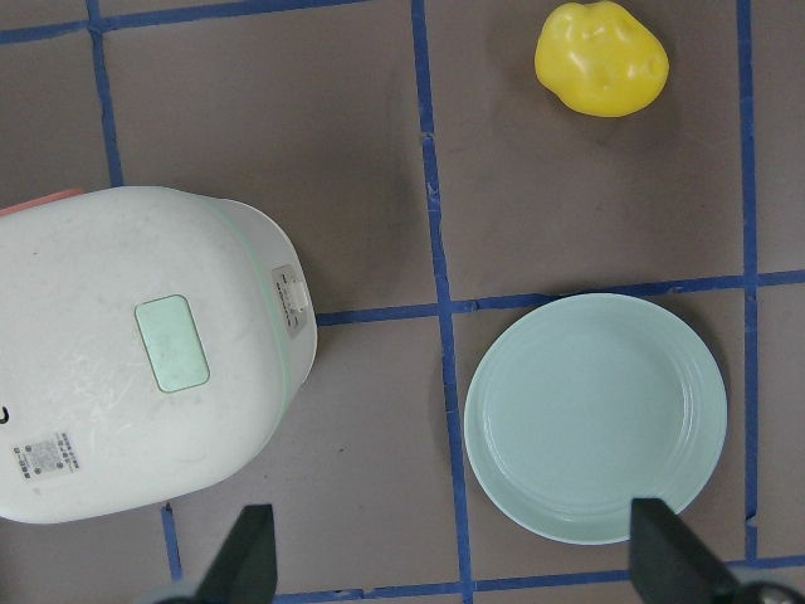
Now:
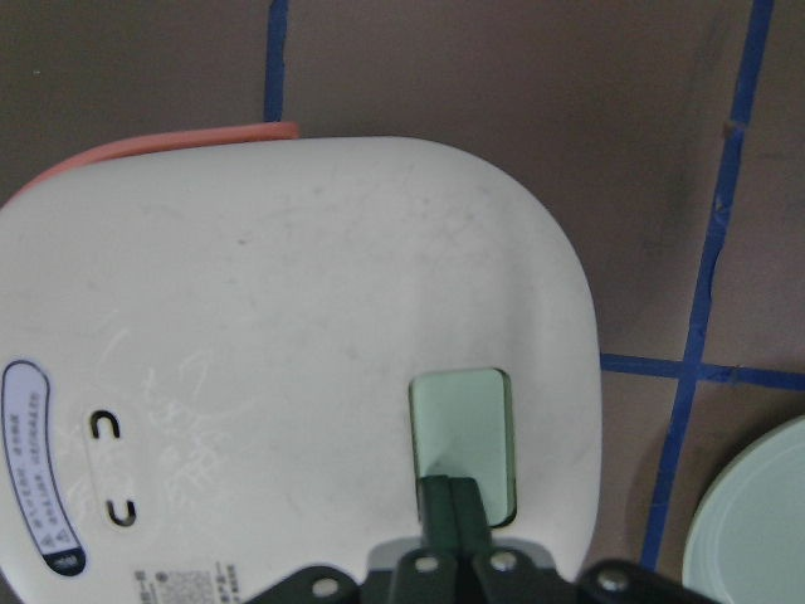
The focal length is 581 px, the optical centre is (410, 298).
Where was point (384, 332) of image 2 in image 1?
[114, 286]
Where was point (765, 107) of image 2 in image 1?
[442, 119]
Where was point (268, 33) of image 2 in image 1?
[104, 133]
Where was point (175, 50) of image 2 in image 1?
[44, 157]
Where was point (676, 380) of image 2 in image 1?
[437, 317]
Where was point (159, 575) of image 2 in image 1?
[26, 448]
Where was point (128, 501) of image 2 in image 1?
[3, 407]
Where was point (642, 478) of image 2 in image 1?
[433, 394]
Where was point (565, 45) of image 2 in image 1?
[301, 105]
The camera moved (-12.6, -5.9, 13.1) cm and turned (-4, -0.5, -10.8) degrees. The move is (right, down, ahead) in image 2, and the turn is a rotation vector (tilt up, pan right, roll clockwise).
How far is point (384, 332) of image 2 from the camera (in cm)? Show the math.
Match in image 1: (114, 286)
Lens distortion: small
With the camera's turn undone = (114, 286) rotated by (4, 0.5, 10.8) degrees = (130, 191)
Disparity in x = 130 - 384 = -254 px
Pixels from centre = 130 - 410 = -280 px
Depth = (focal length * move right - pixels from centre * move ahead) / disparity = (581 * (-12.6) - (-280) * 13.1) / (-254) = (-7320.6 - (-3668)) / (-254) = -3652.6 / (-254) = 14.4 cm
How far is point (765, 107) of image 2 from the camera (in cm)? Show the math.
Match in image 1: (442, 119)
Lens distortion: small
With the camera's turn undone = (442, 119) rotated by (4, 0.5, 10.8) degrees = (486, 84)
Disparity in x = 486 - 765 = -279 px
Pixels from centre = 486 - 410 = 76 px
Depth = (focal length * move right - pixels from centre * move ahead) / disparity = (581 * (-12.6) - 76 * 13.1) / (-279) = (-7320.6 - 995.6) / (-279) = -8316.2 / (-279) = 29.8 cm
